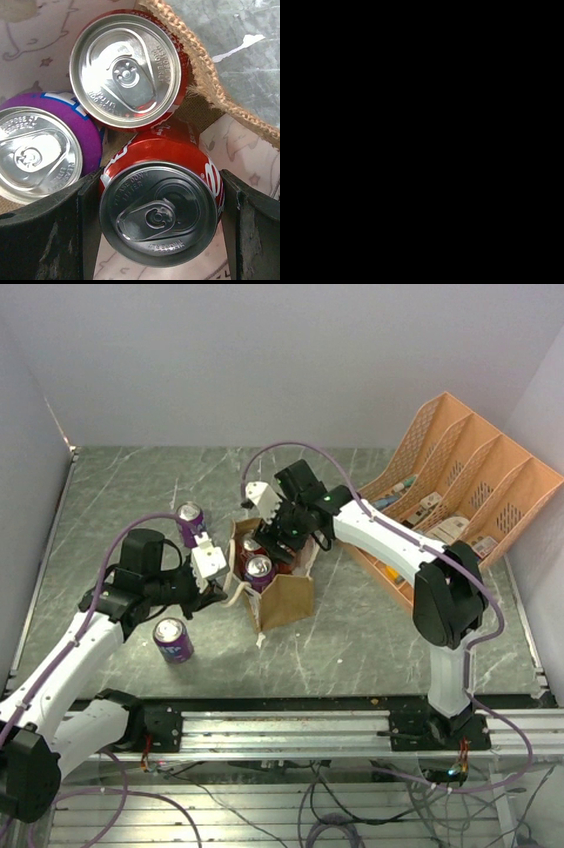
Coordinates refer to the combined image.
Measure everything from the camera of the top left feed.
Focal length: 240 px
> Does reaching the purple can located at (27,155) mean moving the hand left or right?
left
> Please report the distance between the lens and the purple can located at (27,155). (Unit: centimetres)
12.2
